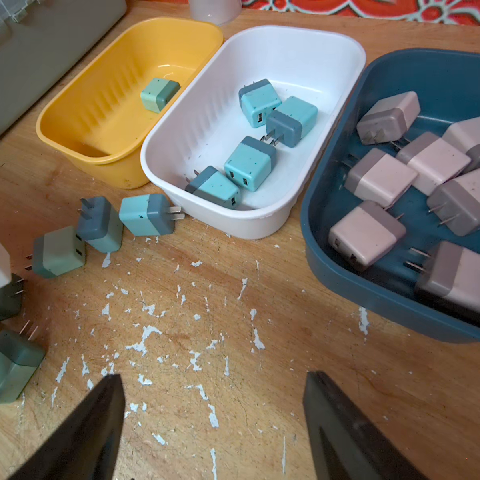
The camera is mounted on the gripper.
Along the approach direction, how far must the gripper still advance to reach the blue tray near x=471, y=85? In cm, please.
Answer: 23.0 cm.
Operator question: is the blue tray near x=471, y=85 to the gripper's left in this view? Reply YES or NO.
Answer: NO.
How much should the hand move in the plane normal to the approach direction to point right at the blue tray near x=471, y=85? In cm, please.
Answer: 24.6 cm right, 9.1 cm up.
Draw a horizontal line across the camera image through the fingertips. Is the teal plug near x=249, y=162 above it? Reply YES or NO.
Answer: YES.
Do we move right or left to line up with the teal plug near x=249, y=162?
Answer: Right.
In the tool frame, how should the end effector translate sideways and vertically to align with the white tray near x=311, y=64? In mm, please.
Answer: 117 mm right, 115 mm up.
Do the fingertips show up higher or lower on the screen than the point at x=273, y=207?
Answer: Lower.
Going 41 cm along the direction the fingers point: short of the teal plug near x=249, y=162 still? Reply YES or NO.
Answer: NO.
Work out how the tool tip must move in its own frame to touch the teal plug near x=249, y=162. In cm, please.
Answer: 3.6 cm right, 2.4 cm up, 22.5 cm forward.
